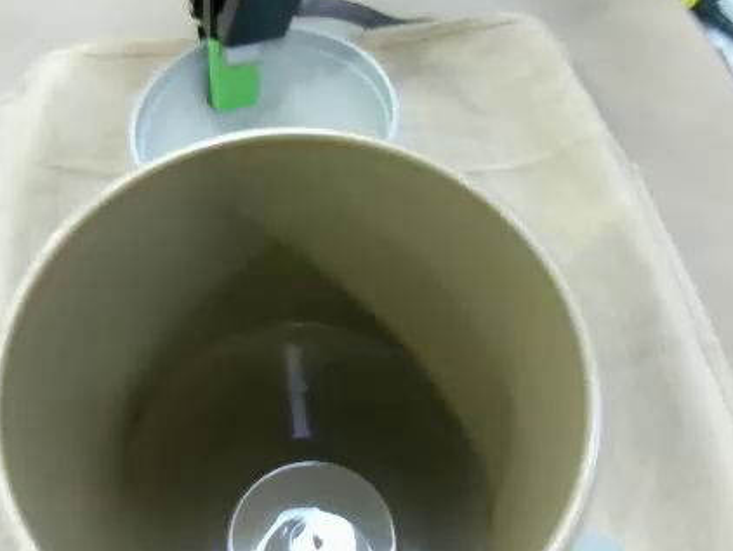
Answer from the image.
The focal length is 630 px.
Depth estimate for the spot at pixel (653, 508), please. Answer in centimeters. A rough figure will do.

~22 centimeters

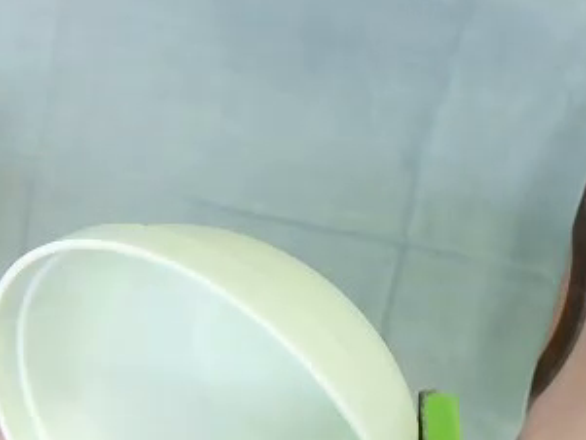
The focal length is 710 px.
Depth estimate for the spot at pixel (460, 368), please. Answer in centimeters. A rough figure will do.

~37 centimeters

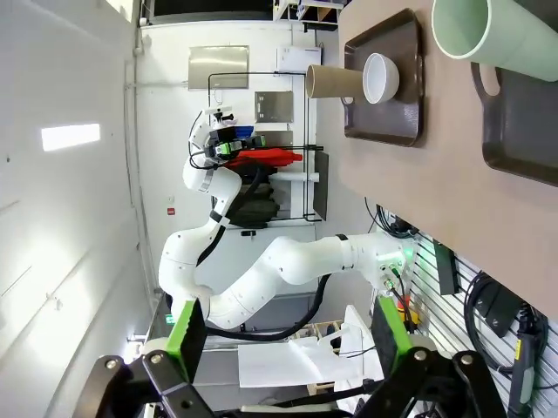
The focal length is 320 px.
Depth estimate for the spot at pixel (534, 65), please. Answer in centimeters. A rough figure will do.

~22 centimeters

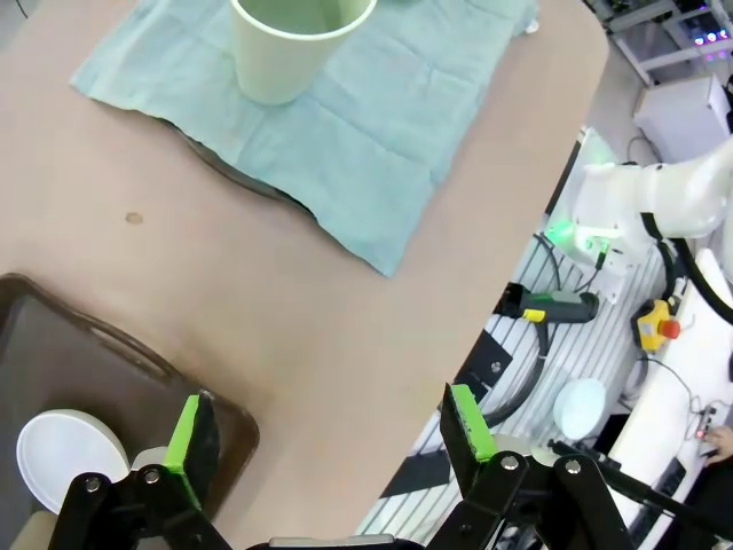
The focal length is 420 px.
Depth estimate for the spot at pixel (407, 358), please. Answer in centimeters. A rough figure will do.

~42 centimeters

